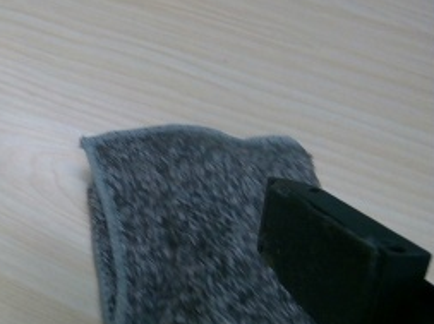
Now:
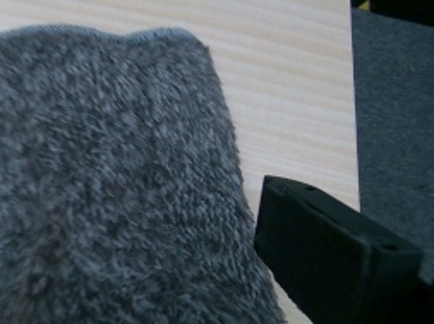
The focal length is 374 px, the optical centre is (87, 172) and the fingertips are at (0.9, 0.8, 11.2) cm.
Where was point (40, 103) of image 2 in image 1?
[181, 188]
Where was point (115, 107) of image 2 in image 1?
[240, 200]
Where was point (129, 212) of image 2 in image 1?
[253, 286]
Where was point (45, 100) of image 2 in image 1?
[185, 186]
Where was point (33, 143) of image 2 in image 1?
[173, 218]
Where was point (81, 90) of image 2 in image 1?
[215, 183]
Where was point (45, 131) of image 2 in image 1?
[186, 211]
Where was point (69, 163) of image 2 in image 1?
[205, 240]
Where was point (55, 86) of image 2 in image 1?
[194, 177]
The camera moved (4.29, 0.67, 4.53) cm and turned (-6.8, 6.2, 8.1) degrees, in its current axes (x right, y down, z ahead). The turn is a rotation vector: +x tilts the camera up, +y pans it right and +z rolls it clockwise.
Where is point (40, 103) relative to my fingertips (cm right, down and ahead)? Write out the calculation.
In image 1: (181, 188)
Lens distortion: small
Corrected for the turn = (181, 188) rotated by (6.8, -6.2, -8.1) degrees = (137, 133)
Parallax in x = 137 - 40 = 97 px
Pixels from centre = 137 - 87 = 50 px
Depth = (focal length * move right - pixels from centre * move ahead) / parallax = (374 * 4.29 - 50 * 4.53) / 97 = (1604.46 - 226.5) / 97 = 1377.96 / 97 = 14.2 cm
Right of the camera = (x - centre x) * depth / focal length = (40 - 87) * 14.2 / 374 = -1.8 cm
Down from the camera = (y - centre y) * depth / focal length = (103 - 172) * 14.2 / 374 = -2.6 cm
Offset = (right, down, depth) - fingertips = (-1.8, -2.6, 14.2) - (0.9, 0.8, 11.2) = (-2.7, -3.4, 3.0) cm
Between the fingers? no
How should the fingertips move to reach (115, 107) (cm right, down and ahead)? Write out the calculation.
In image 1: (240, 200)
Lens distortion: small
Corrected for the turn = (240, 200) rotated by (6.8, -6.2, -8.1) degrees = (194, 137)
Parallax in x = 194 - 115 = 79 px
Pixels from centre = 194 - 87 = 107 px
Depth = (focal length * move right - pixels from centre * move ahead) / parallax = (374 * 4.29 - 107 * 4.53) / 79 = (1604.46 - 484.71) / 79 = 1119.75 / 79 = 14.2 cm
Right of the camera = (x - centre x) * depth / focal length = (115 - 87) * 14.2 / 374 = 1.1 cm
Down from the camera = (y - centre y) * depth / focal length = (107 - 172) * 14.2 / 374 = -2.5 cm
Offset = (right, down, depth) - fingertips = (1.1, -2.5, 14.2) - (0.9, 0.8, 11.2) = (0.2, -3.3, 3.0) cm
Between the fingers? no
